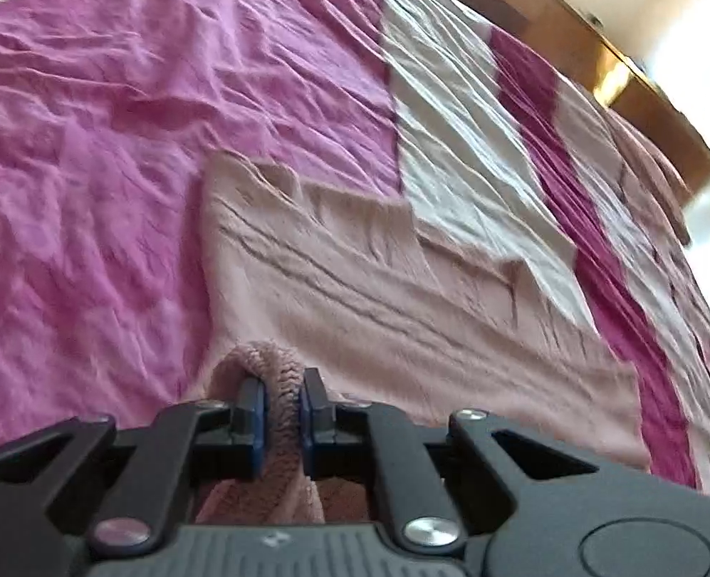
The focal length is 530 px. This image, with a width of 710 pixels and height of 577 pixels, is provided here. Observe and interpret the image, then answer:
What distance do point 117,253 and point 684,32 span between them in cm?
339.5

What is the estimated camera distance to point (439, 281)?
44.0cm

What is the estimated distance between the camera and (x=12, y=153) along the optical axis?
253mm

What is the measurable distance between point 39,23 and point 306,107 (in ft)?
0.879

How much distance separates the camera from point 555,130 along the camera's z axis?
106.4 centimetres

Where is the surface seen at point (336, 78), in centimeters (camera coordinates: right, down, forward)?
(-1.7, -24.3, 58.4)

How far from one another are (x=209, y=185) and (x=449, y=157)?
0.360 m

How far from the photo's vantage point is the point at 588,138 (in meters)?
1.092

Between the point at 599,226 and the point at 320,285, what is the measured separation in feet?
2.322

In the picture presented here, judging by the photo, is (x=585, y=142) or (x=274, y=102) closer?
(x=274, y=102)

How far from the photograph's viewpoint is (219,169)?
335 mm

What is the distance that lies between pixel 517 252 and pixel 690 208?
225.4 cm

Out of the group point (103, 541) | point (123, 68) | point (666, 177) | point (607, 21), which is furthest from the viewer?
point (607, 21)

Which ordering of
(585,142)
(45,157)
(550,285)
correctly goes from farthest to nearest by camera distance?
(585,142) > (550,285) > (45,157)

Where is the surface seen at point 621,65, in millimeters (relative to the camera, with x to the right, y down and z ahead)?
(1386, -1075, 2261)

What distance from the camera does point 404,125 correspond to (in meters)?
0.600

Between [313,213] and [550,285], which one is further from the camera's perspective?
[550,285]

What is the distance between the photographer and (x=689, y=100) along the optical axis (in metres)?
2.355

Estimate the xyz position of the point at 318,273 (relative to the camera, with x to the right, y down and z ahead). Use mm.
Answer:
(-23, -10, 332)

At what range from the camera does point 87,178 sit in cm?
27.6

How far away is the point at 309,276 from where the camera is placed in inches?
12.80

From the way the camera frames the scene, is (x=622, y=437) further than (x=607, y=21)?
No

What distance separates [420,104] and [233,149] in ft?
1.171
